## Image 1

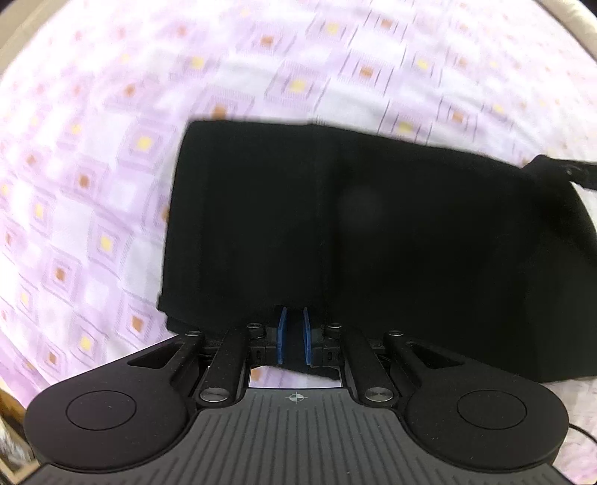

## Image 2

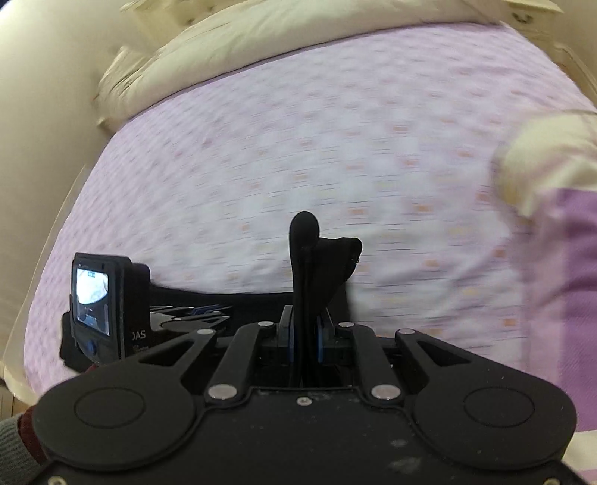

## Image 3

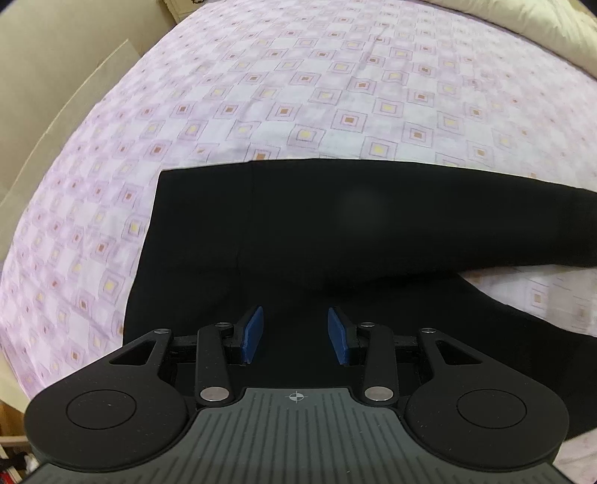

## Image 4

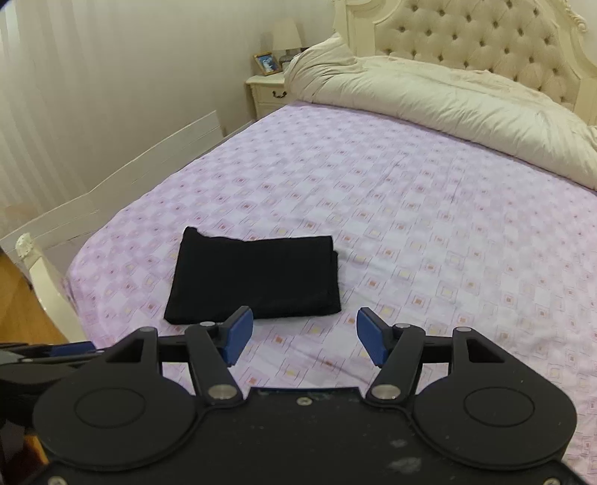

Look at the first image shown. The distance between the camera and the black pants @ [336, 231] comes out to 17.5 centimeters.
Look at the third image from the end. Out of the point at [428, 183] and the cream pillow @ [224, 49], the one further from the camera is the cream pillow @ [224, 49].
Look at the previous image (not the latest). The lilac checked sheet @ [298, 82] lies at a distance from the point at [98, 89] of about 127.1 centimeters.
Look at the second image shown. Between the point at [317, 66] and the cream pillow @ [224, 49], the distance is 37.8 centimeters.
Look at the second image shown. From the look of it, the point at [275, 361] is 9.3 centimeters from the camera.
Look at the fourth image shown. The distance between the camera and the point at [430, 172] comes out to 71.5 centimeters.
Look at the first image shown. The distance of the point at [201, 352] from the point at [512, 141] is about 33.2 centimeters.
